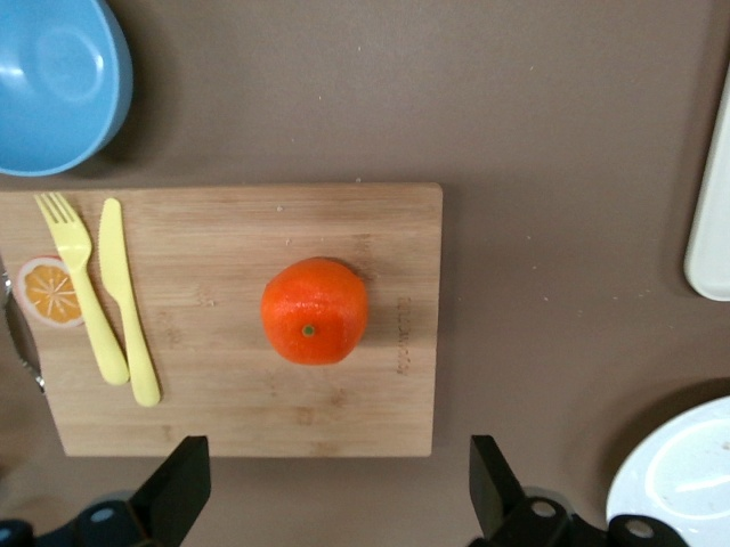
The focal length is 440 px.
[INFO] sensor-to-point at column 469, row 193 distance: 32.3 cm
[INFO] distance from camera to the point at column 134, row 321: 34.1 cm
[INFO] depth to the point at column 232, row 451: 39.0 cm
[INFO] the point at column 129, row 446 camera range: 38.8 cm
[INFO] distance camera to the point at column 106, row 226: 31.5 cm
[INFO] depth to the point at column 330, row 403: 37.1 cm
